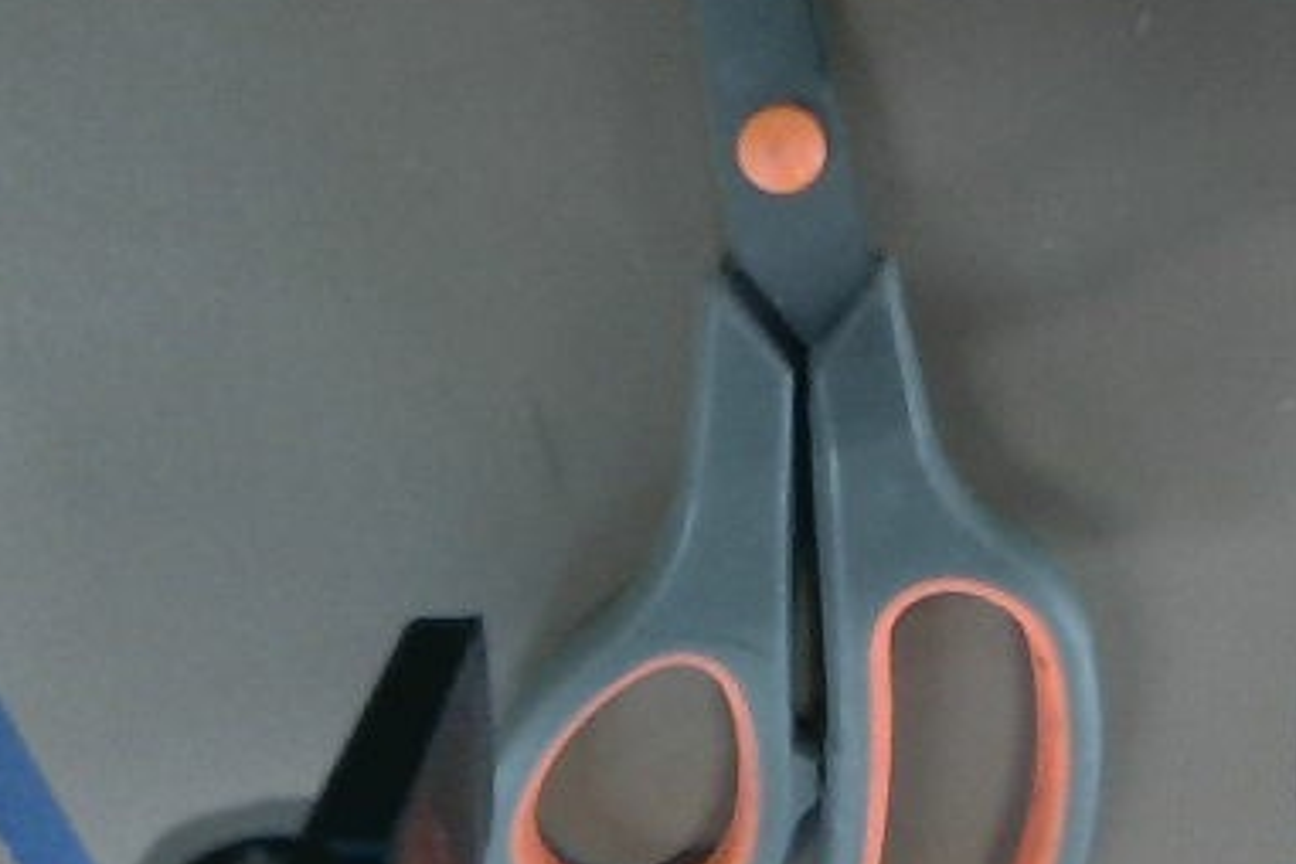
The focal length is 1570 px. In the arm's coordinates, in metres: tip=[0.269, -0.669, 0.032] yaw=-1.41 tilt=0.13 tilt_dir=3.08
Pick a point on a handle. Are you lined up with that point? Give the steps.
Handle: pixel (906, 535)
Going straight down, the gripper lands at: (876, 630)
Error right in the picture ≈ 0.004 m
Error up in the picture ≈ 0.013 m
Picture right, in the arm's axes = (cos(yaw), sin(yaw)) = (cos(-1.41), sin(-1.41)) = (0.160, -0.987)
Picture up, in the arm's axes = (-sin(yaw), cos(yaw)) = (0.987, 0.160)
Move = error right × picture right + error up × picture up = 0.004 × (0.160, -0.987) + 0.013 × (0.987, 0.160) = (0.013, -0.002) m
Goal = tip + move = (0.269, -0.669) + (0.013, -0.002) = (0.282, -0.671) m
Length of the move = √(0.013² + (-0.002)²) = 0.013 m
Lined up (within 0.02 m)? 0.013 < 0.02, so yes
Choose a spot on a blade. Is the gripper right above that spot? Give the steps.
Blade: pixel (801, 246)
Going straight down, the gripper lands at: (876, 630)
Error right in the picture ≈ -0.010 m
Error up in the picture ≈ 0.047 m
Picture right, in the arm's axes = (cos(yaw), sin(yaw)) = (cos(-1.41), sin(-1.41)) = (0.160, -0.987)
Picture up, in the arm's axes = (-sin(yaw), cos(yaw)) = (0.987, 0.160)
Move = error right × picture right + error up × picture up = -0.010 × (0.160, -0.987) + 0.047 × (0.987, 0.160) = (0.045, 0.017) m
Goal = tip + move = (0.269, -0.669) + (0.045, 0.017) = (0.314, -0.652) m
Length of the move = √(0.045² + 0.017²) = 0.048 m
Lined up (within 0.02 m)? 0.048 ≥ 0.02, so no
